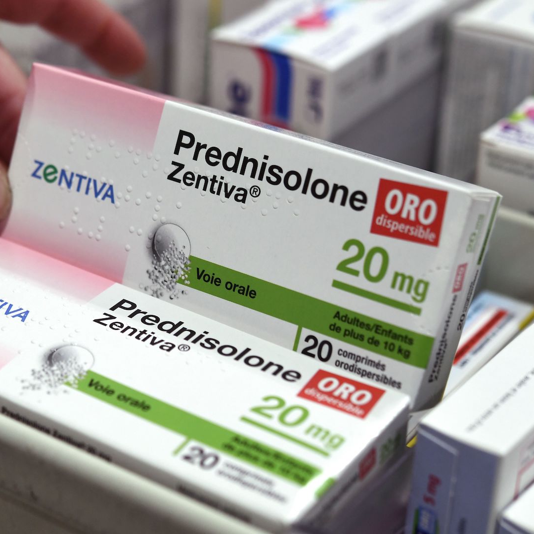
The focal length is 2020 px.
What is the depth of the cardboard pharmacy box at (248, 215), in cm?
51.2
